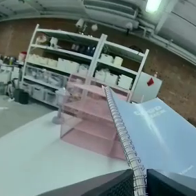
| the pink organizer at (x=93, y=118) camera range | 16.0 in |
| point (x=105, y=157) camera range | 15.5 in |
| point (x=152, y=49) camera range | 99.4 in |
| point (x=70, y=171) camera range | 11.9 in |
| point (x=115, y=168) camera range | 13.4 in |
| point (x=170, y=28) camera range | 77.0 in |
